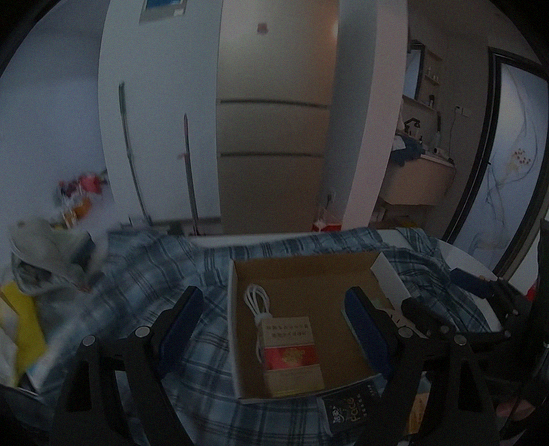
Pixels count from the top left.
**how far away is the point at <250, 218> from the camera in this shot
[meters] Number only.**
1.128

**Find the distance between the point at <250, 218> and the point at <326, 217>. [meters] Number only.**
0.604

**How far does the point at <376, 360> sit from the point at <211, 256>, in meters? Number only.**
0.301

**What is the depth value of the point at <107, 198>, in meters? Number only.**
1.937

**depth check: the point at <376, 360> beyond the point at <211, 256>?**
no

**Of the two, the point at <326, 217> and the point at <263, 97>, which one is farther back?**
point at <326, 217>

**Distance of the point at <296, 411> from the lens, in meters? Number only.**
0.161

